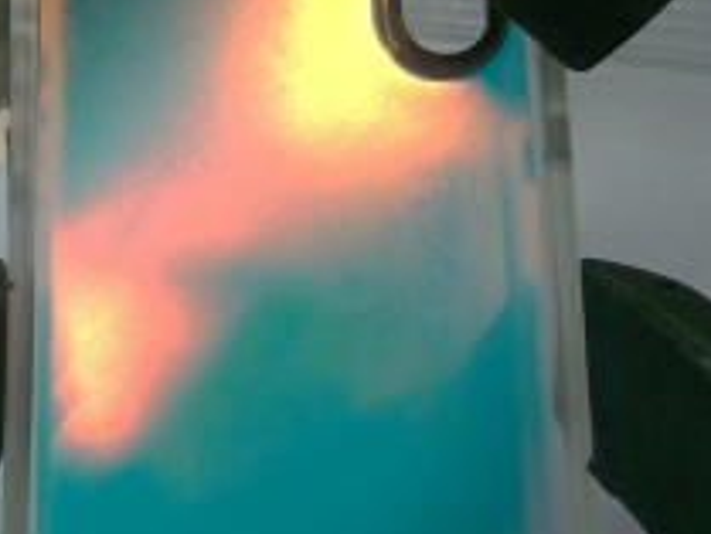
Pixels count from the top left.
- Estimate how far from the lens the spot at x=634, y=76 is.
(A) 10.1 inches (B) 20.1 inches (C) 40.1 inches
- A
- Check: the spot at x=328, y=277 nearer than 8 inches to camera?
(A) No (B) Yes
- B
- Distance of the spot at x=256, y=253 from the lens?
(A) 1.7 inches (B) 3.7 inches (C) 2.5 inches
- B
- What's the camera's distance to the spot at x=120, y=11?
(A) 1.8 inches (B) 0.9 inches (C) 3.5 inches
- C
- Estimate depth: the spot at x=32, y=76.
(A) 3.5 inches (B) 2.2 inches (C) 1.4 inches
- A
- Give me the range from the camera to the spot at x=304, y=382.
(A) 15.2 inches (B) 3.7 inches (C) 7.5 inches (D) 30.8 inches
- B
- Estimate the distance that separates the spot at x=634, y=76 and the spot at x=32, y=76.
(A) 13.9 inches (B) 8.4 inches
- B
